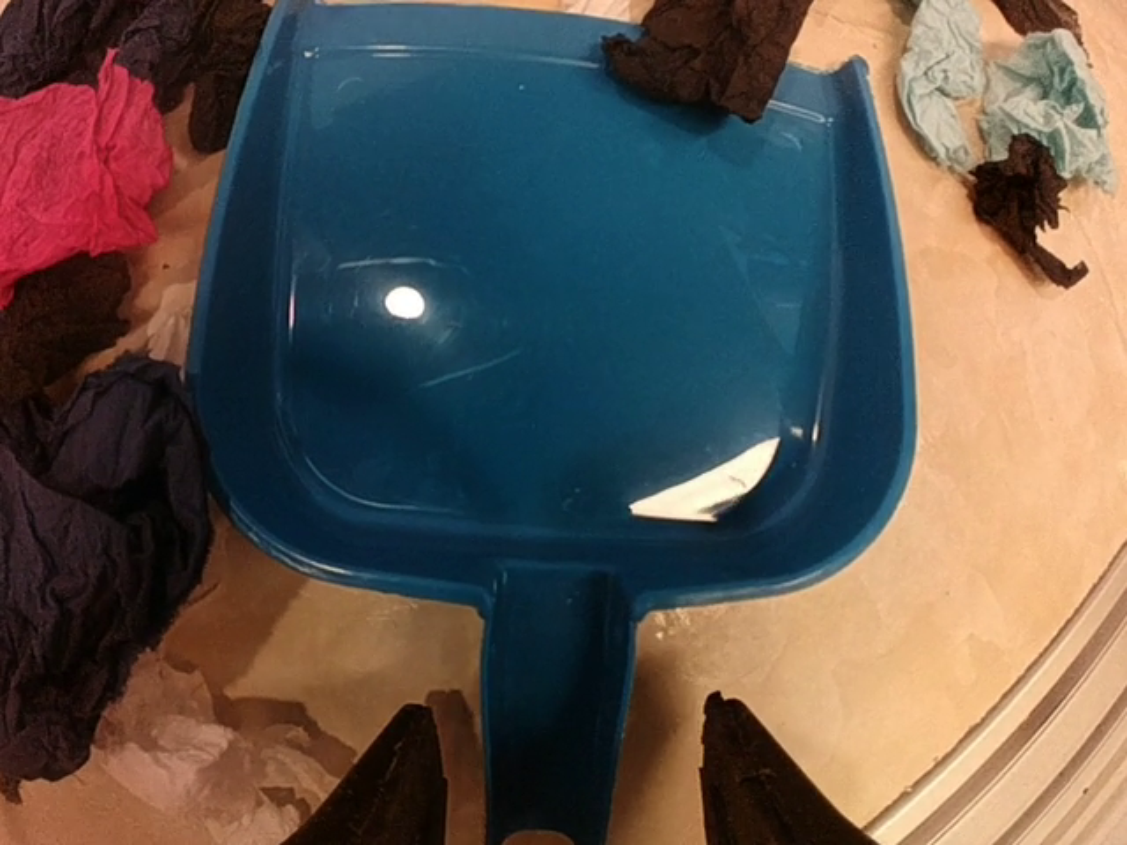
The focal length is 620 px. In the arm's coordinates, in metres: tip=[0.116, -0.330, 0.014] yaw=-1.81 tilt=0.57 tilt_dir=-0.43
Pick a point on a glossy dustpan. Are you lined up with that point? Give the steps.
Glossy dustpan: pixel (515, 294)
Where the gripper would land: (572, 731)
Error right in the picture ≈ -0.008 m
Error up in the picture ≈ 0.074 m
Picture right, in the arm's axes = (cos(yaw), sin(yaw)) = (cos(-1.81), sin(-1.81)) = (-0.237, -0.972)
Picture up, in the arm's axes = (-sin(yaw), cos(yaw)) = (0.972, -0.237)
Move = error right · picture right + error up · picture up = -0.008 · (-0.237, -0.972) + 0.074 · (0.972, -0.237) = (0.074, -0.010) m
Target = tip + move = (0.116, -0.330) + (0.074, -0.010) = (0.190, -0.340) m
Length of the move = √(0.074² + (-0.010)²) = 0.075 m
Lined up (within 0.02 m)? 0.075 ≥ 0.02, so no
